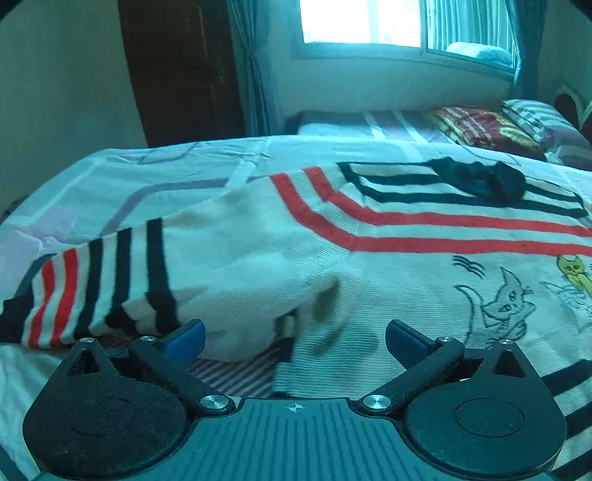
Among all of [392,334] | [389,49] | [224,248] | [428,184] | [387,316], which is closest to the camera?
[392,334]

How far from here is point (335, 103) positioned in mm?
1599

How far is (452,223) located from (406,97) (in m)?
1.748

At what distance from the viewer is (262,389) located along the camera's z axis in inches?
5.67

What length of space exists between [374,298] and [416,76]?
1.892 meters

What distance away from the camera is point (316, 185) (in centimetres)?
28.8

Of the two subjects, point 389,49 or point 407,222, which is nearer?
point 407,222

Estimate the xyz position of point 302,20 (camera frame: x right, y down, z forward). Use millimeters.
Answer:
(43, -1537, 1296)

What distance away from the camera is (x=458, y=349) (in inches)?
3.36

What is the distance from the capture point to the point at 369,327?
0.539 feet

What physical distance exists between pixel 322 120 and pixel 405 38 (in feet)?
3.065

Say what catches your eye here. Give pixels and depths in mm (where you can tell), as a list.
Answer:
- bed sheet [165, 174]: 367 mm
- red patterned cloth [484, 127]: 1039 mm
- window [370, 22]
- small white sweater [370, 266]: 203 mm

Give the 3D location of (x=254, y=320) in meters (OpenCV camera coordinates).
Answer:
(-0.026, 0.041, 0.171)

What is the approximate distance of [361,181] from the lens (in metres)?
0.290

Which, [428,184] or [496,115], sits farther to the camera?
[496,115]

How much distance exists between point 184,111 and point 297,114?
0.823m

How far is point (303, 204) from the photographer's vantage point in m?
0.269

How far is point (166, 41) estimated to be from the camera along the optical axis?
51.38 inches
